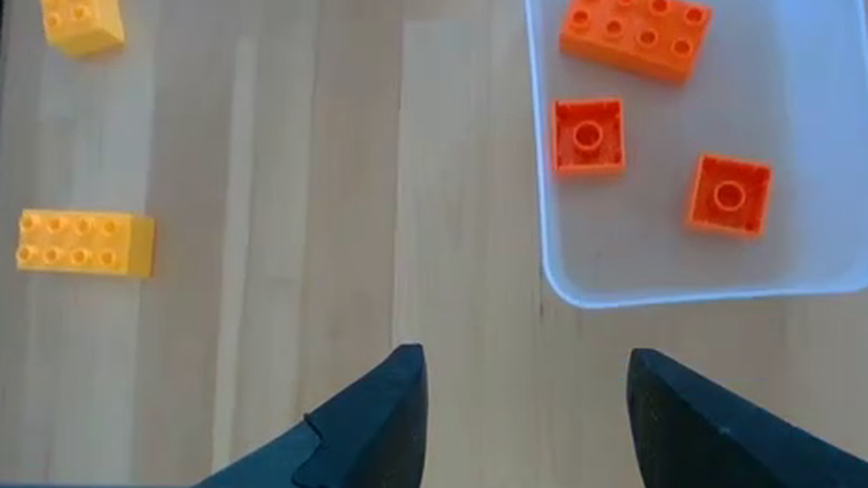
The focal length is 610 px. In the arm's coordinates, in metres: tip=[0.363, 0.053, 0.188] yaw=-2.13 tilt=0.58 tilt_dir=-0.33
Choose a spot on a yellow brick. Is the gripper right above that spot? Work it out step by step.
Yellow brick: pixel (99, 244)
Where the gripper would land: (554, 396)
Offset right in the image ≈ -0.230 m
Offset up in the image ≈ 0.078 m
Image right, in the arm's axes = (cos(yaw), sin(yaw)) = (cos(-2.13), sin(-2.13)) = (-0.531, -0.848)
Image up, in the arm's axes = (-sin(yaw), cos(yaw)) = (0.848, -0.531)
Move = offset right × image right + offset up × image up = -0.230 × (-0.531, -0.848) + 0.078 × (0.848, -0.531) = (0.188, 0.154) m
New position = tip + move = (0.363, 0.053) + (0.188, 0.154) = (0.551, 0.207) m
Length of the move = √(0.188² + 0.154²) = 0.243 m
Lined up (within 0.02 m)? 0.243 ≥ 0.02, so no
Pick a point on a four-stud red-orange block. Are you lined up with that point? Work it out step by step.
Four-stud red-orange block: pixel (587, 120)
Where the gripper would land: (554, 396)
Offset right in the image ≈ 0.020 m
Offset up in the image ≈ 0.130 m
Image right, in the arm's axes = (cos(yaw), sin(yaw)) = (cos(-2.13), sin(-2.13)) = (-0.531, -0.848)
Image up, in the arm's axes = (-sin(yaw), cos(yaw)) = (0.848, -0.531)
Move = offset right × image right + offset up × image up = 0.020 × (-0.531, -0.848) + 0.130 × (0.848, -0.531) = (0.100, -0.086) m
New position = tip + move = (0.363, 0.053) + (0.100, -0.086) = (0.463, -0.033) m
Length of the move = √(0.100² + (-0.086)²) = 0.132 m
Lined up (within 0.02 m)? 0.132 ≥ 0.02, so no
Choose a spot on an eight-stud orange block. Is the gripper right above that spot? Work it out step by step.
Eight-stud orange block: pixel (632, 30)
Where the gripper would land: (554, 396)
Offset right in the image ≈ 0.043 m
Offset up in the image ≈ 0.169 m
Image right, in the arm's axes = (cos(yaw), sin(yaw)) = (cos(-2.13), sin(-2.13)) = (-0.531, -0.848)
Image up, in the arm's axes = (-sin(yaw), cos(yaw)) = (0.848, -0.531)
Move = offset right × image right + offset up × image up = 0.043 × (-0.531, -0.848) + 0.169 × (0.848, -0.531) = (0.120, -0.126) m
New position = tip + move = (0.363, 0.053) + (0.120, -0.126) = (0.483, -0.073) m
Length of the move = √(0.120² + (-0.126)²) = 0.174 m
Lined up (within 0.02 m)? 0.174 ≥ 0.02, so no
